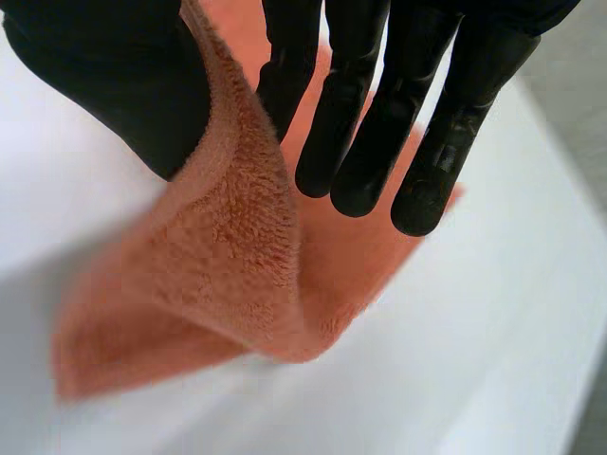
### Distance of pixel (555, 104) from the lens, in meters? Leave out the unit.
0.605

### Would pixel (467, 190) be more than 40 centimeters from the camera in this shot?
yes

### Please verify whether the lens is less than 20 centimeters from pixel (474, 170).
no

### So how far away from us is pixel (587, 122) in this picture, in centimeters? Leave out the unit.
58.5

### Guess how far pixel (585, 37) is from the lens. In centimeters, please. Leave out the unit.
54.8

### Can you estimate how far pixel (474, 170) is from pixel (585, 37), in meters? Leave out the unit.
0.268

